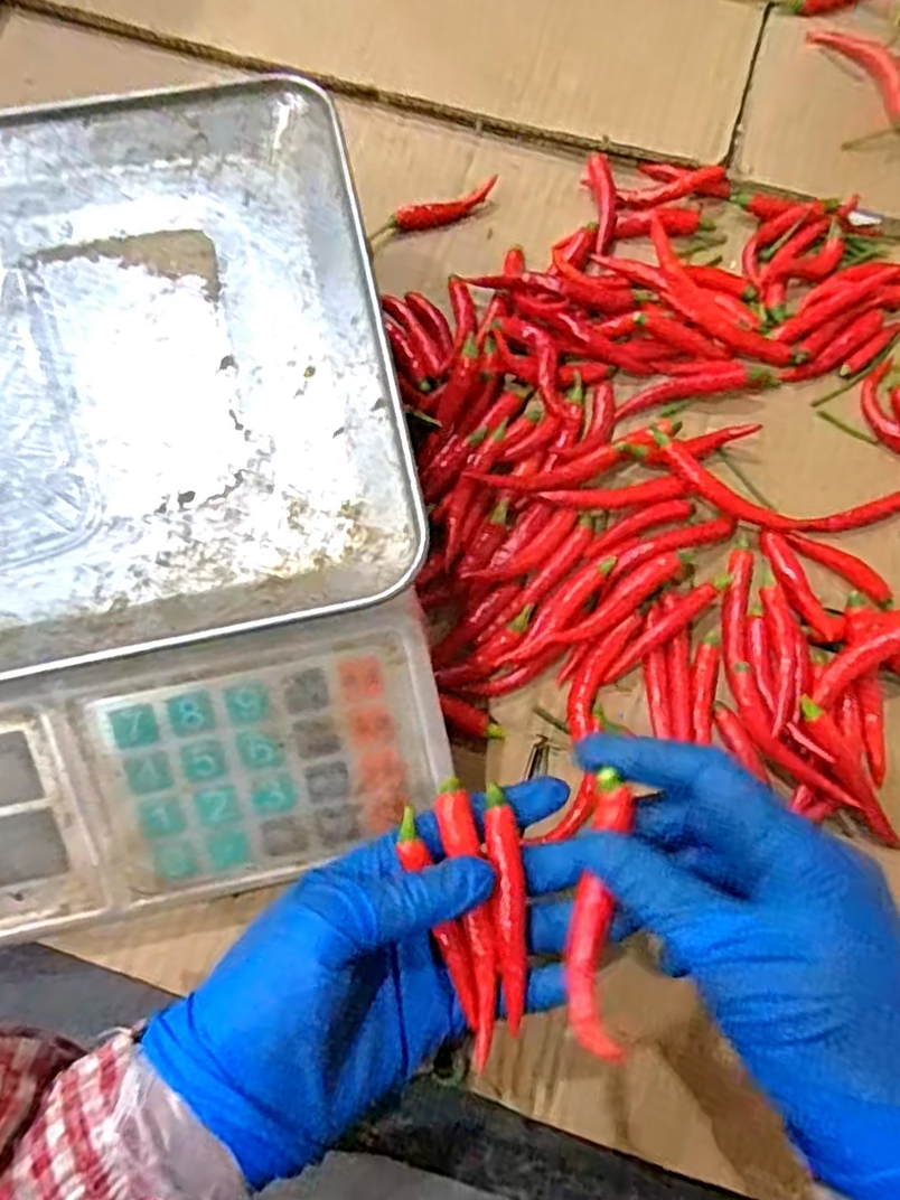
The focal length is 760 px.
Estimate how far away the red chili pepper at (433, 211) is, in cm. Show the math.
Edges: (369, 236), (491, 195)
Actual span ≈ 7.2 cm
Span in the image = √((491 - 369)² + (236 - 195)²) = 129 px
Distance = focal length · actual span / span in the image = 760 · 7.2 / 129 = 42.4 cm
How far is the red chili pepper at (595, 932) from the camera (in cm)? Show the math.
Edges: (604, 769), (591, 1054)
Actual span ≈ 8.7 cm
Span in the image = √((604 - 591)² + (1054 - 769)²) = 285 px
Distance = focal length · actual span / span in the image = 760 · 8.7 / 285 = 23.2 cm
